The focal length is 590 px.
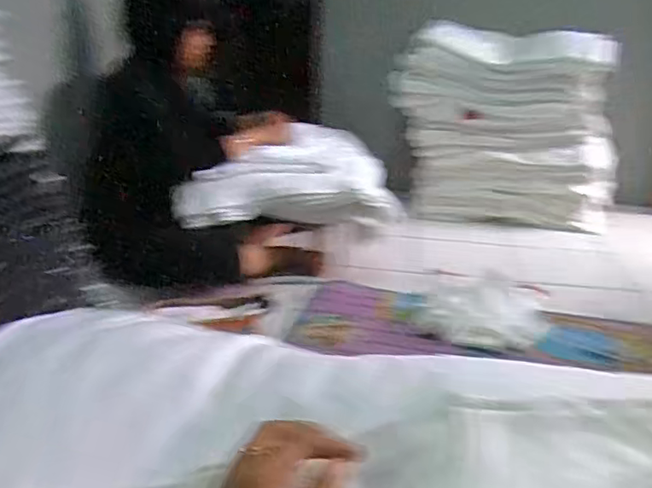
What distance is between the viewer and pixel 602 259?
198.4 cm

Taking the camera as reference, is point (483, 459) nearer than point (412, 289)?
Yes

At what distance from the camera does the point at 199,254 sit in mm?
1459

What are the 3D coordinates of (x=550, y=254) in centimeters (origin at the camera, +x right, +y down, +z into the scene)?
(76.1, 3.6, 201.4)

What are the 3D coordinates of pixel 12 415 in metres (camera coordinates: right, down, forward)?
(-0.220, 0.120, 0.416)

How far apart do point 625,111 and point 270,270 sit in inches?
52.68

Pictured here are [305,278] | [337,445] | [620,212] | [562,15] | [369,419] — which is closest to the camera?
[337,445]

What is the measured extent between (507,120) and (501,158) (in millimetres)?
137

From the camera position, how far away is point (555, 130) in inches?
81.12

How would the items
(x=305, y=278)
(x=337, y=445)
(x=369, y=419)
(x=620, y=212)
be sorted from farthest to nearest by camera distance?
(x=620, y=212) → (x=305, y=278) → (x=369, y=419) → (x=337, y=445)

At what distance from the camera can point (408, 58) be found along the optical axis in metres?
2.030

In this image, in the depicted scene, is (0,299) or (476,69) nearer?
(0,299)

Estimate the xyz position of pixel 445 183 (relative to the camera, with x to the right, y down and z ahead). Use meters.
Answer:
(0.448, -0.228, 2.213)

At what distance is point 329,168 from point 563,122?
913 millimetres

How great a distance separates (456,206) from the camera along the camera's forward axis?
7.348 feet

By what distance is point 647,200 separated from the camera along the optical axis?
2.204 m

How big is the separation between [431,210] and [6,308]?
1755 millimetres

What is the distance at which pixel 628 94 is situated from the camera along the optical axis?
1.983 metres

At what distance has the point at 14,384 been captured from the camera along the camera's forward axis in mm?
434

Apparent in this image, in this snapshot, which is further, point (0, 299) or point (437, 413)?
point (0, 299)

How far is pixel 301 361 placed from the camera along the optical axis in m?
0.518

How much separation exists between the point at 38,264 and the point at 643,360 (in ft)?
3.996

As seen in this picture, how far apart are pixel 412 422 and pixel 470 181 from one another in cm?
186.6
